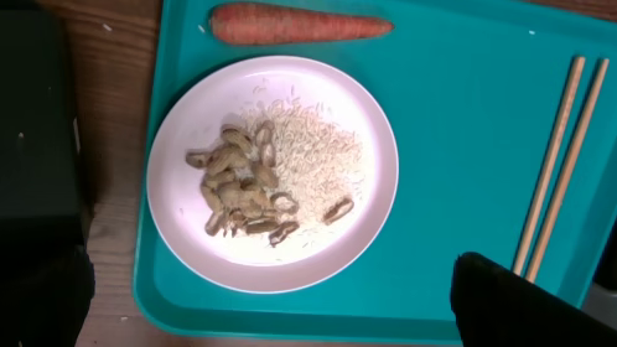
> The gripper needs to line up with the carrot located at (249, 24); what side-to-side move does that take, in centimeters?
Left by 1.5cm
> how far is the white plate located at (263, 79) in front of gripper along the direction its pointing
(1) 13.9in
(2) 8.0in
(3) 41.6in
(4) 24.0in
(2) 8.0in
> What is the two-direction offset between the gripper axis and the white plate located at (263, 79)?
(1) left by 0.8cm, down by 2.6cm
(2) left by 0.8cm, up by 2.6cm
(1) left by 0.8cm, down by 2.6cm
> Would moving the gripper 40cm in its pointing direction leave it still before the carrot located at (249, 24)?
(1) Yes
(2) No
(2) No
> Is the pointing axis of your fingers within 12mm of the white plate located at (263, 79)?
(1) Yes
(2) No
(2) No
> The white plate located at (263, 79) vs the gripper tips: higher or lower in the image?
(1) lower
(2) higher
(2) higher
